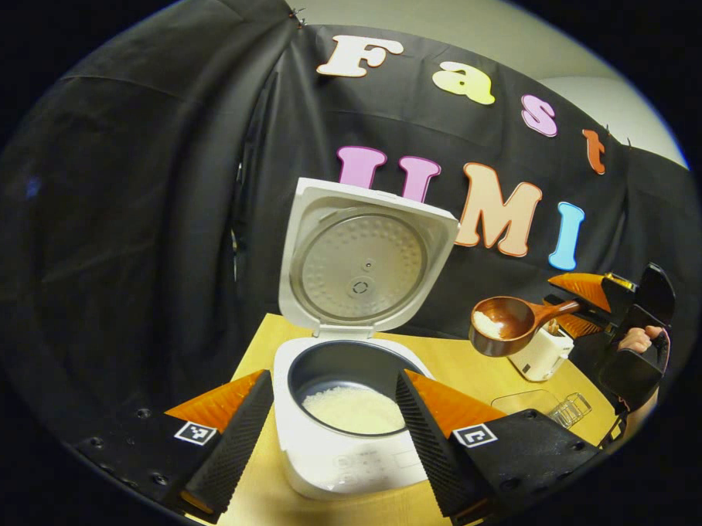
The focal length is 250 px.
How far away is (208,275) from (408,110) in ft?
2.644

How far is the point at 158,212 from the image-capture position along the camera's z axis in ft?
1.289

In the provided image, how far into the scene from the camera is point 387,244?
0.311 meters

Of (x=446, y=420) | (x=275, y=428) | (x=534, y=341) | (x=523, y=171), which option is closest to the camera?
(x=446, y=420)

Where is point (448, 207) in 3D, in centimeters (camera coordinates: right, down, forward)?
(28.9, -18.8, 67.7)

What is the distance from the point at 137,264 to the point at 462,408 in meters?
0.564

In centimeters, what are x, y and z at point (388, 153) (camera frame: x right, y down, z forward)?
(11.3, -36.7, 65.6)

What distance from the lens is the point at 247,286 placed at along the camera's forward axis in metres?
0.697

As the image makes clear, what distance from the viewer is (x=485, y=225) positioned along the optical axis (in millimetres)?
684

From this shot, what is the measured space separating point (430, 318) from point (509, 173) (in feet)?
2.039

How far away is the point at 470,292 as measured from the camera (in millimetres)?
766

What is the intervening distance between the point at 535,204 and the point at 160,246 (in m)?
1.087

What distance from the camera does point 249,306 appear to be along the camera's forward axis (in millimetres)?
717

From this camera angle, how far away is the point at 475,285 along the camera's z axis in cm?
75.7

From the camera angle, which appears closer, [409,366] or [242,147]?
[409,366]

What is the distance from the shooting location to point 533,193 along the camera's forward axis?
2.067 ft

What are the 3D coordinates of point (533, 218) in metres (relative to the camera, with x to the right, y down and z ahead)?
(0.624, -0.177, 0.662)

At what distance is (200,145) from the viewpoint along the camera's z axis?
0.446 metres

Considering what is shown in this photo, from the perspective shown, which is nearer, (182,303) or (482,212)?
(182,303)

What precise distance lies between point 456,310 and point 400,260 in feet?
1.909

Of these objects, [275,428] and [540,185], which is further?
[540,185]

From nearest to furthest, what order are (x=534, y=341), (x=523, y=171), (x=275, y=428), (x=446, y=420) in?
(x=446, y=420)
(x=275, y=428)
(x=534, y=341)
(x=523, y=171)

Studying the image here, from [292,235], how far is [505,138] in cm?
79.7
